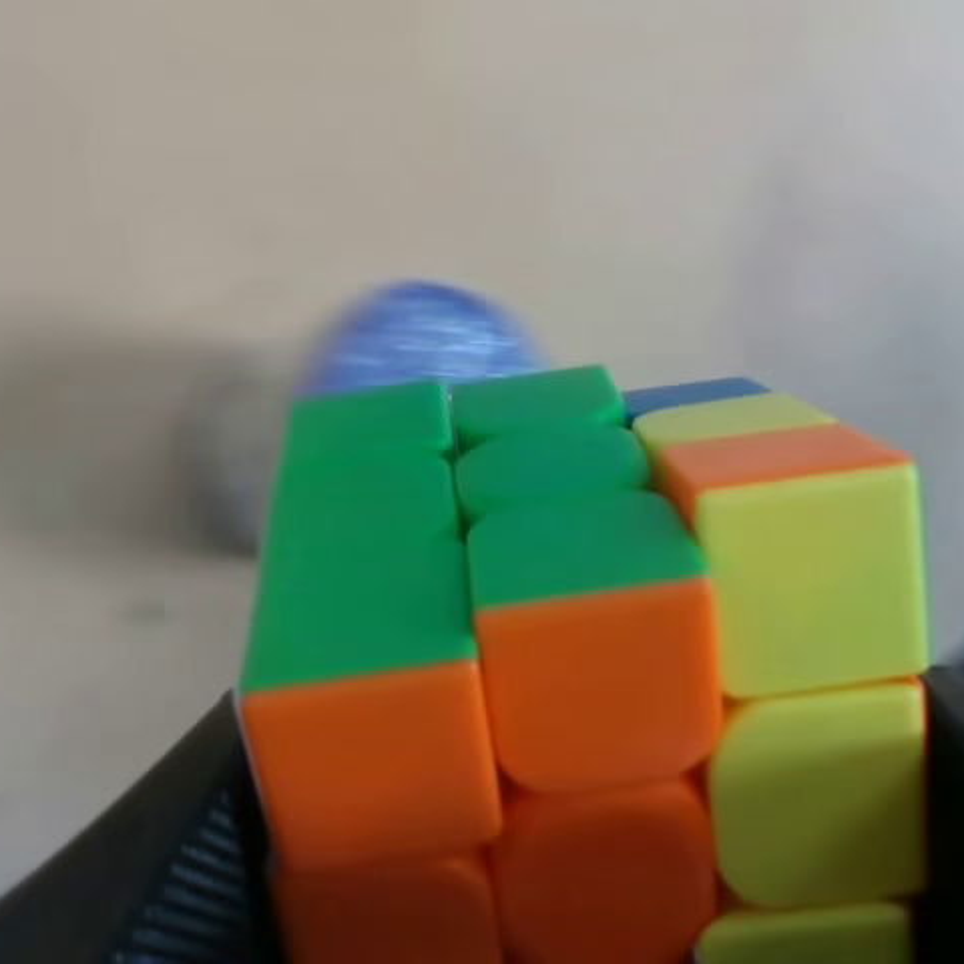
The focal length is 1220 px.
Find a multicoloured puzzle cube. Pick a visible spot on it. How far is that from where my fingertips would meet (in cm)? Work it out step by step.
Where the fingertips would meet: at (593, 769), depth ≈ 12.0 cm
Multicoloured puzzle cube: at (583, 703), depth ≈ 10.3 cm
Forward = object depth − fingertip depth = 10.3 − 12.0 = -1.7 cm
Right of the fingertips ≈ -0.1 cm
Down from the fingertips ≈ -0.9 cm
Straight-line distance = √(forward² + right² + down²) = √((-1.7)² + (-0.1)² + (-0.9)²) = 1.9 cm
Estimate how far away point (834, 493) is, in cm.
10.5
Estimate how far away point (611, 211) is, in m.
0.445
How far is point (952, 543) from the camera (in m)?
0.514
